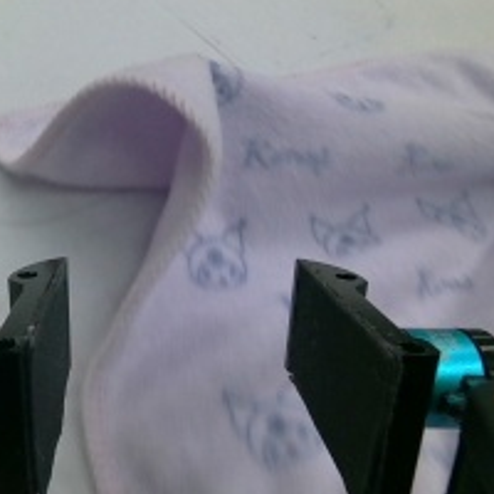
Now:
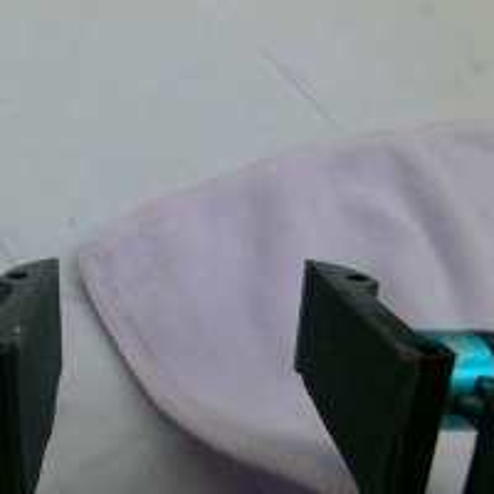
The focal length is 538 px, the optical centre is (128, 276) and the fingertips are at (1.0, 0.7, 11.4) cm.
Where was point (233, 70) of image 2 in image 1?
[154, 37]
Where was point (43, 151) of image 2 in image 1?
out of view
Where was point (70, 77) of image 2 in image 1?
[2, 52]
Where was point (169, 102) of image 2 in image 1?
[93, 66]
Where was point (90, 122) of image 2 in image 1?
[20, 86]
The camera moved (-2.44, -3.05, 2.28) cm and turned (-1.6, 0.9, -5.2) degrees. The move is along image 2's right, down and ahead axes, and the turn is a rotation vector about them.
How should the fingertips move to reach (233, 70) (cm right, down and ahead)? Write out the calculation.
In image 1: (154, 37)
Lens distortion: small
With the camera's turn undone = (154, 37) rotated by (1.6, -0.9, 5.2) degrees = (168, 22)
Shift in x = 168 − 233 = -65 px
Pixels from centre = 168 − 128 = 40 px
Depth = (focal length × move right − pixels from centre × move ahead) ÷ shift = (538 × (-2.44) − 40 × 2.28) ÷ (-65) = (-1312.72 − 91.2) ÷ (-65) = -1403.92 ÷ (-65) = 21.6 cm
Right of the camera = (x − centre x) × depth ÷ focal length = (233 − 128) × 21.6 ÷ 538 = 4.2 cm
Down from the camera = (y − centre y) × depth ÷ focal length = (70 − 276) × 21.6 ÷ 538 = -8.3 cm
Offset = (right, down, depth) − fingertips = (4.2, -8.3, 21.6) − (1.0, 0.7, 11.4) = (3.2, -9.0, 10.2) cm
Would closing now pinch that exact spot? no
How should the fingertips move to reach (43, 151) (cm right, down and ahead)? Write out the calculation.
In image 1: out of view, so can't triangulate
Depth ≈ 16.7 cm
Right of the camera = (x − centre x) × depth ÷ focal length = (43 − 128) × 16.7 ÷ 538 = -2.6 cm
Down from the camera = (y − centre y) × depth ÷ focal length = (151 − 276) × 16.7 ÷ 538 = -3.9 cm
Offset = (right, down, depth) − fingertips = (-2.6, -3.9, 16.7) − (1.0, 0.7, 11.4) = (-3.6, -4.6, 5.3) cm
Would closing now pinch that exact spot? no
